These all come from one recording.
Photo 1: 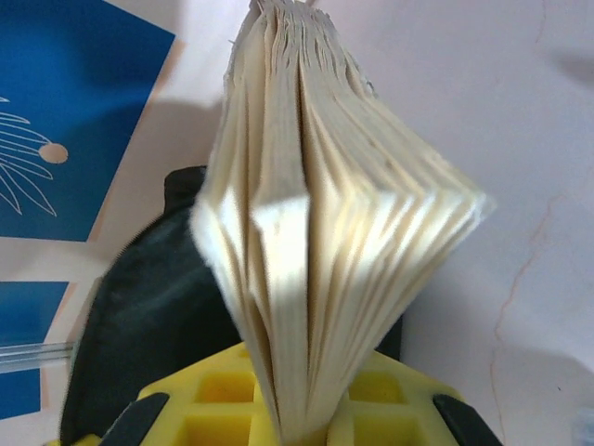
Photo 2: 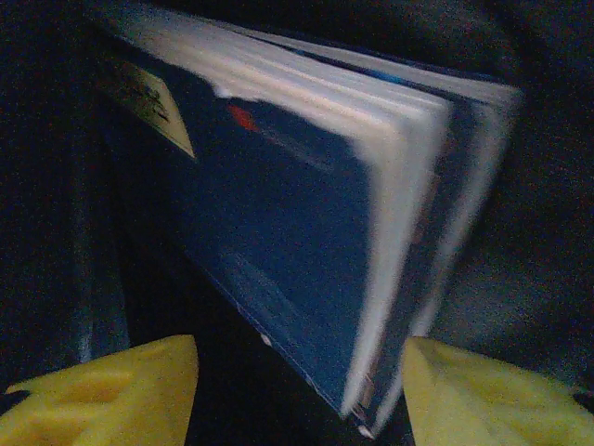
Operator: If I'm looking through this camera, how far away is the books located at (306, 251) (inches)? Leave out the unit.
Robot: 4.4
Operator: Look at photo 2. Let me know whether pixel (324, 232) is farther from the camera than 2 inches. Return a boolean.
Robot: true
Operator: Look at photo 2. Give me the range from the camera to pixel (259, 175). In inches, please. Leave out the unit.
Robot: 4.3
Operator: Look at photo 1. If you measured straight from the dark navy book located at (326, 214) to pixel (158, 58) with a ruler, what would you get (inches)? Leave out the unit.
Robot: 19.7
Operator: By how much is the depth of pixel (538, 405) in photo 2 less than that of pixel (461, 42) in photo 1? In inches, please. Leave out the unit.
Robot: 10.0
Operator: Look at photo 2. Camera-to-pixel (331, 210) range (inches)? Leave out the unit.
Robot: 3.7
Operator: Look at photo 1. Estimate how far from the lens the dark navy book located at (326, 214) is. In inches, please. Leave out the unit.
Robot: 2.3
